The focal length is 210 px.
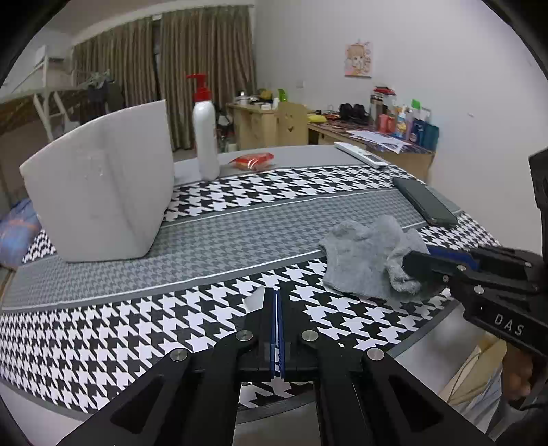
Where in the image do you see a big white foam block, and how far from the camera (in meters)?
(102, 199), 0.150 meters

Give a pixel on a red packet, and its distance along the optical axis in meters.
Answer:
(253, 160), 0.386 meters

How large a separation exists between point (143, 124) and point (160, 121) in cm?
6.2

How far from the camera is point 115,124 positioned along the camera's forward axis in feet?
0.41

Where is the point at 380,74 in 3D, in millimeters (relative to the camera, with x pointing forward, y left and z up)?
(938, -685, 1070)

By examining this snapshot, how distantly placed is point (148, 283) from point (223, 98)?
12.403 feet

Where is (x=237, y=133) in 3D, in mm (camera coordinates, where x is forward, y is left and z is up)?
(2505, 501, 1383)

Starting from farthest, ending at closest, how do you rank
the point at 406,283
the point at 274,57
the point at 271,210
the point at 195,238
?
1. the point at 274,57
2. the point at 271,210
3. the point at 195,238
4. the point at 406,283

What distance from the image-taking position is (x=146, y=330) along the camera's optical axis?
14.2 centimetres

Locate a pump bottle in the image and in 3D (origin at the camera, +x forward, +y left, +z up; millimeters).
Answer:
[205, 144], at (316, 119, 158)

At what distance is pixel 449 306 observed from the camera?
0.16 metres

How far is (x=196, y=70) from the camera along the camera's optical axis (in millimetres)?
2465

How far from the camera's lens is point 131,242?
0.619ft

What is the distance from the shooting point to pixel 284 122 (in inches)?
45.64

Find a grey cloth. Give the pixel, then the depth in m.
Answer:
[360, 254], 0.175 m

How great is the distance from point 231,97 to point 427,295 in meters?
3.89

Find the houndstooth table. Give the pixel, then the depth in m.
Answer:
(219, 236), 0.239 m

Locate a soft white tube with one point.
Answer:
[254,302]

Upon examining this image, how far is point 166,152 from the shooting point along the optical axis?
0.27 meters

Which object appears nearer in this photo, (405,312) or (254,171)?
(405,312)

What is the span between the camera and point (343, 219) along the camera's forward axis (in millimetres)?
269

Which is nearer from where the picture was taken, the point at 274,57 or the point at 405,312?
the point at 405,312

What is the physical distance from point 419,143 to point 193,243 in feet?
3.87
